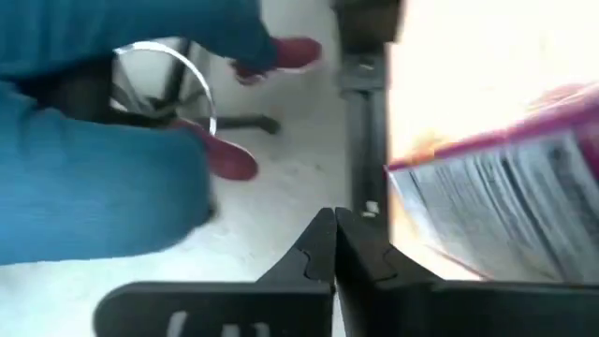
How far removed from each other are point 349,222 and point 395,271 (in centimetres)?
2.9

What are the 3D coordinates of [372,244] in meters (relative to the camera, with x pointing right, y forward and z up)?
(0.018, 0.076, -0.018)

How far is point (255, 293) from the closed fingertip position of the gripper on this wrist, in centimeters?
7.6

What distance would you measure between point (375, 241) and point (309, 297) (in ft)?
0.156

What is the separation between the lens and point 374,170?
0.155 m

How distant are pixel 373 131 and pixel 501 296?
0.126 meters

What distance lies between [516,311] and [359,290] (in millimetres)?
39

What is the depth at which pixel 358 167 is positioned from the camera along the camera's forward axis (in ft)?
0.515

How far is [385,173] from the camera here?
157 millimetres

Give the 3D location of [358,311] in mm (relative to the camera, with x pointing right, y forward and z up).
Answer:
(13, 72, -33)

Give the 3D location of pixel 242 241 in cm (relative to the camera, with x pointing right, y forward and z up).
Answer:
(-11.1, 56.8, -13.0)

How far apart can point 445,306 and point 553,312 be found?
0.039 feet

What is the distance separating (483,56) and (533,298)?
0.143 metres

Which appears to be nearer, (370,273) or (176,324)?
(176,324)

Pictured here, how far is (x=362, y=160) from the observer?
0.157 m

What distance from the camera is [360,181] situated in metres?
0.158

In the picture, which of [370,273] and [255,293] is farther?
[370,273]

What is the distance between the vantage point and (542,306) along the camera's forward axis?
3.5cm

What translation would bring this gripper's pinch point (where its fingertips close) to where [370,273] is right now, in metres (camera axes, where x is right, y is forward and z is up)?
(0.003, -0.046, -0.003)

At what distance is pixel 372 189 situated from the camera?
157 mm

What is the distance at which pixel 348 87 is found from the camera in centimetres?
15.4

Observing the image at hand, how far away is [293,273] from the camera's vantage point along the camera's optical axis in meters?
0.062
